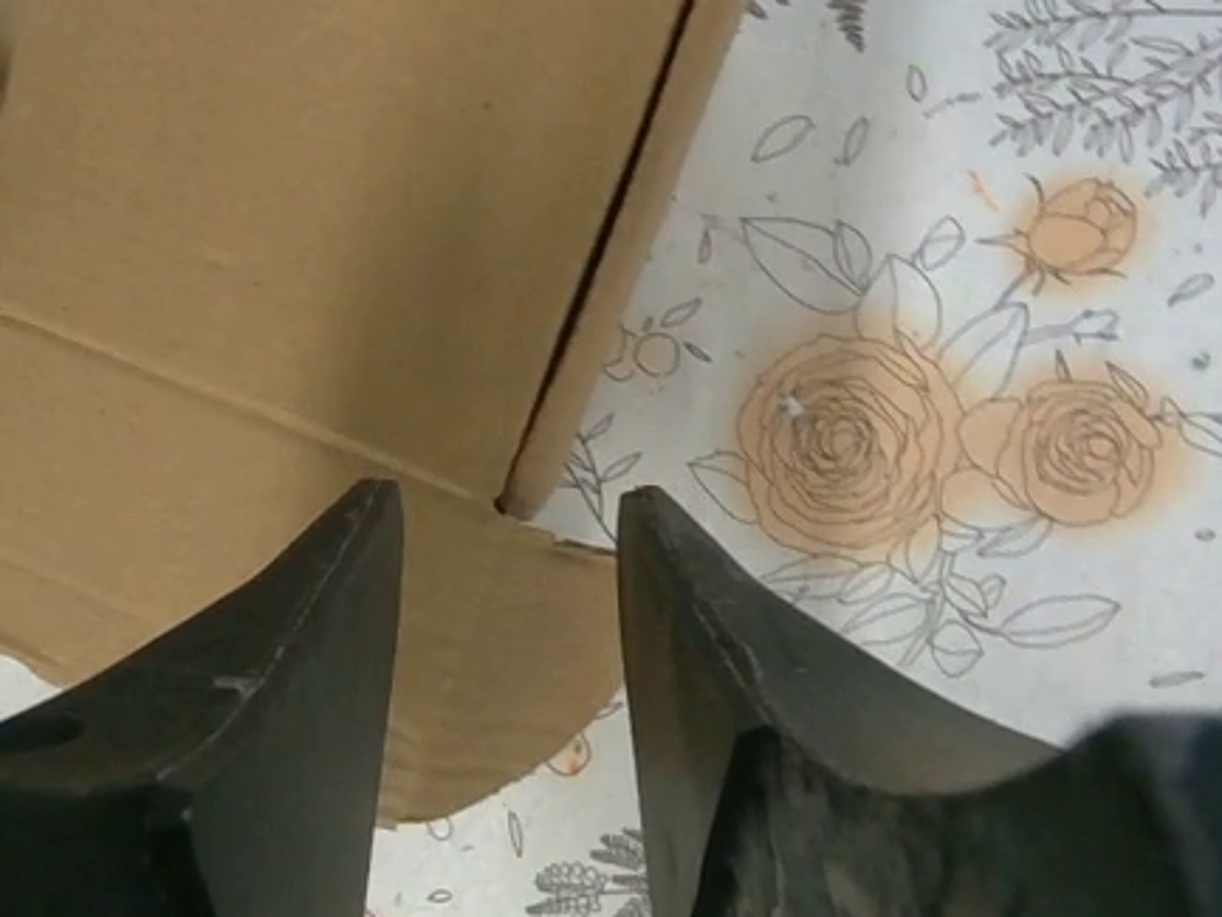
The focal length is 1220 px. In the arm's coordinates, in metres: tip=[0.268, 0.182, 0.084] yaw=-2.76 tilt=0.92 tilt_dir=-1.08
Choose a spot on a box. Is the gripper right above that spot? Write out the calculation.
Box: pixel (241, 286)
Where the gripper would land: (538, 497)
Error right in the image ≈ -0.043 m
Error up in the image ≈ 0.031 m
Image right, in the arm's axes = (cos(yaw), sin(yaw)) = (cos(-2.76), sin(-2.76)) = (-0.928, -0.372)
Image up, in the arm's axes = (-sin(yaw), cos(yaw)) = (0.372, -0.928)
Move = error right · image right + error up · image up = -0.043 · (-0.928, -0.372) + 0.031 · (0.372, -0.928) = (0.051, -0.013) m
Target = tip + move = (0.268, 0.182) + (0.051, -0.013) = (0.319, 0.169) m
Distance to move = √(0.051² + (-0.013)²) = 0.053 m
Lined up (within 0.02 m)? 0.053 ≥ 0.02, so no
